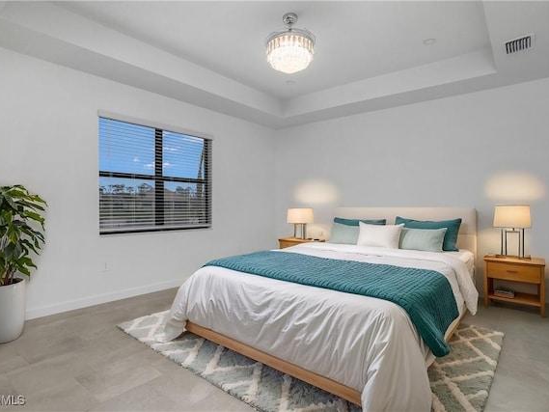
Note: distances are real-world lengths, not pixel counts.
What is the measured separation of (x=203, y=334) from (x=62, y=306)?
1742 millimetres

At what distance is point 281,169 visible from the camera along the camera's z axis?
5.77 m

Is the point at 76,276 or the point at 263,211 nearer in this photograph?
the point at 76,276

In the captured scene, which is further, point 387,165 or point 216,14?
point 387,165

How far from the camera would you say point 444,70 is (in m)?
3.72

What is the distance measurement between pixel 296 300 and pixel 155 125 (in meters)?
3.07

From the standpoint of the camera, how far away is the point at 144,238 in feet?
12.9

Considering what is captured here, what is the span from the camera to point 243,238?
5.24 meters

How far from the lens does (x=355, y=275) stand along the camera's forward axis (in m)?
2.31

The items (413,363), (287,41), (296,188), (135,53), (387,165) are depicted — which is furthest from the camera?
(296,188)

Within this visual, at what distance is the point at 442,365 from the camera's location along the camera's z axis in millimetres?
2266

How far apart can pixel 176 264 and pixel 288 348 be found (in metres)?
2.72

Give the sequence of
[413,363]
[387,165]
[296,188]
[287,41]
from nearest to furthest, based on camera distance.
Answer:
[413,363]
[287,41]
[387,165]
[296,188]

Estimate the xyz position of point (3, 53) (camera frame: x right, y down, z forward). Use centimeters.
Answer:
(-246, -138, 286)

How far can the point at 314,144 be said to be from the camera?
5.36 metres

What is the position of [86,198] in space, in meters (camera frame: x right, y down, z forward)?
(-2.03, -0.08, 3.42)

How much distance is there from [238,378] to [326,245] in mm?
2166

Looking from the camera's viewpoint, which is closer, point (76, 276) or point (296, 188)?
point (76, 276)

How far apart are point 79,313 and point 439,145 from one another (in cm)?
464

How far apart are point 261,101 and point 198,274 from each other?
2983 millimetres

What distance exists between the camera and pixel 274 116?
5.01m

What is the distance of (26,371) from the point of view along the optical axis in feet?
6.94

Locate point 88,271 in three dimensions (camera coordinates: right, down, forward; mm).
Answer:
(-2021, 711, 3435)
